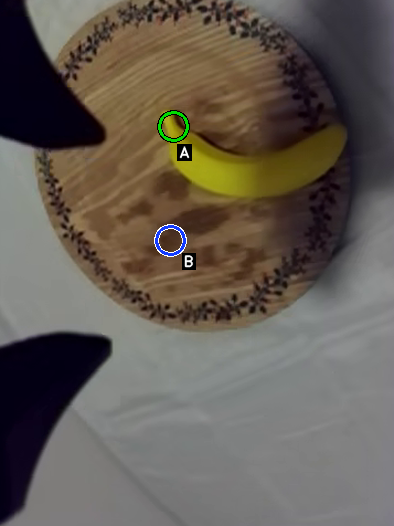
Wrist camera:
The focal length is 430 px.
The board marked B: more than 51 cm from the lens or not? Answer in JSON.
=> {"result": false}
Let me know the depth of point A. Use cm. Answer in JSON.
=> {"result_cm": 32.5}
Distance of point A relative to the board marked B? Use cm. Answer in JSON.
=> {"result_cm": 10.6}
